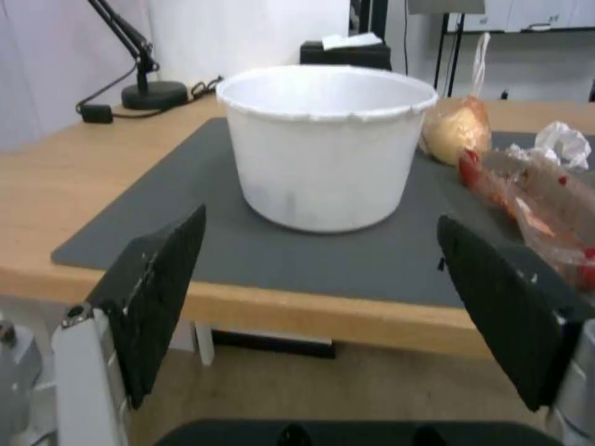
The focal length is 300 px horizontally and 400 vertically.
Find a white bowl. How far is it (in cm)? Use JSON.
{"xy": [328, 145], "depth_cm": 25.3}
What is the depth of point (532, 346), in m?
0.08
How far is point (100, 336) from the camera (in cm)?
7.1
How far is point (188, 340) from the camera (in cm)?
119.6
